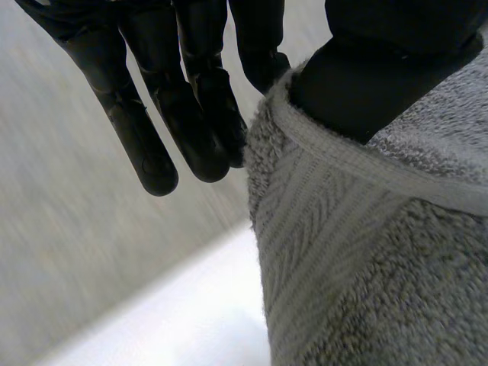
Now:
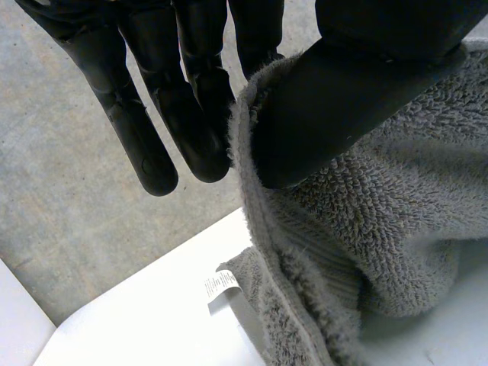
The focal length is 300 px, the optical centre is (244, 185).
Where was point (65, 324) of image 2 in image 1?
out of view
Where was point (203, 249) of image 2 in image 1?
[141, 329]
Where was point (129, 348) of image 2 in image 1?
out of view
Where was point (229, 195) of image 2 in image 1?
[172, 256]
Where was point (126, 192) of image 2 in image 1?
[47, 261]
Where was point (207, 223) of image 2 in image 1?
[147, 289]
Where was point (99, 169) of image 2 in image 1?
[12, 237]
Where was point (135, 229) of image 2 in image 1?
[58, 304]
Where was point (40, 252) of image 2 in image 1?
out of view
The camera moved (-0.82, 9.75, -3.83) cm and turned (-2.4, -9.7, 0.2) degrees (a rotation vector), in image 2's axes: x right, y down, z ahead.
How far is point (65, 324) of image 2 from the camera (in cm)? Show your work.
Match in image 1: out of view, so can't triangulate
Depth by eye ~ 56.2 cm
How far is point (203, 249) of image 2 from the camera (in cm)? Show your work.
Match in image 1: (141, 329)
Lens distortion: small
Without the rotation = (141, 329) rotated by (2.4, 9.7, -0.2) degrees = (197, 309)
Parallax in y = 309 - 249 = 60 px
Pixels from centre = 309 - 185 = 124 px
Depth = (focal length * move down - pixels from centre * move ahead) / parallax = (300 * 9.75 - 124 * (-3.83)) / 60 = (2925 - (-474.92)) / 60 = 3399.92 / 60 = 56.7 cm
